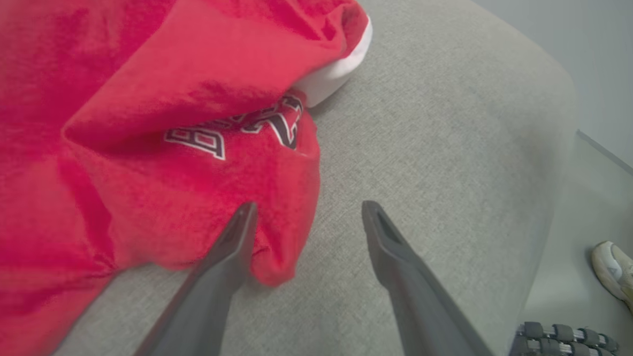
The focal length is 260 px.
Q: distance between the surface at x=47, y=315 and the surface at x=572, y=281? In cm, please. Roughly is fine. 75 cm
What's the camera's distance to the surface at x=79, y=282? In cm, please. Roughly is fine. 9 cm
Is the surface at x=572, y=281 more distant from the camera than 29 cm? Yes
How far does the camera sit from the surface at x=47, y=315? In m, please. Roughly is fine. 0.08 m
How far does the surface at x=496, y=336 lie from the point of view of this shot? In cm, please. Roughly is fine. 13 cm
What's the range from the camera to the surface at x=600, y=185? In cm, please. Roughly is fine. 67 cm
